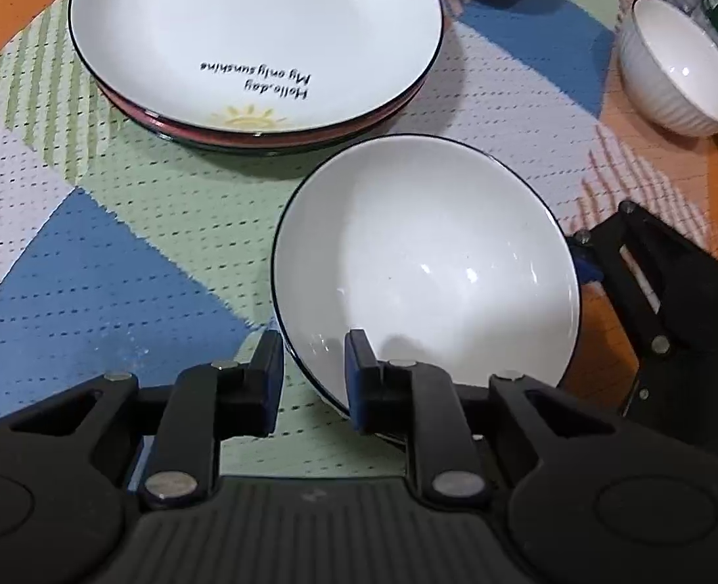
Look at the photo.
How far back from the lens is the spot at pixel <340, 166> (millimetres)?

188

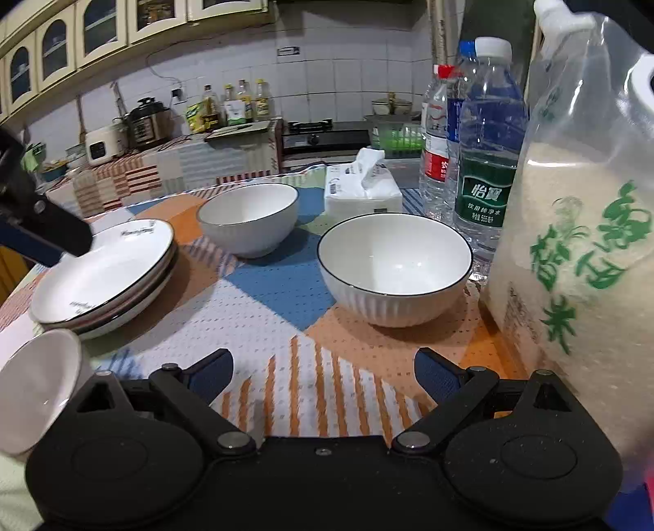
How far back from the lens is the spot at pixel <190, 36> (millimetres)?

1123

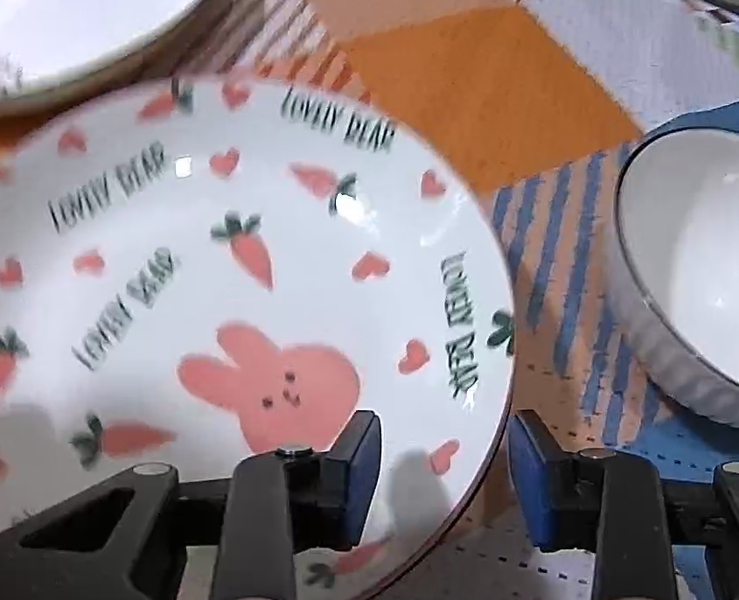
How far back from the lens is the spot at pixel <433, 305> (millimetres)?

205

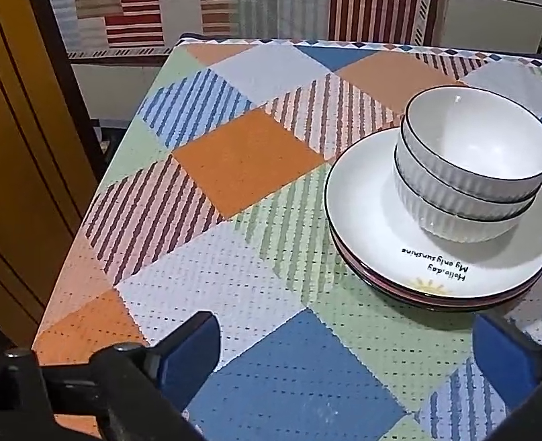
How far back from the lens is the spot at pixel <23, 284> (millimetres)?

650

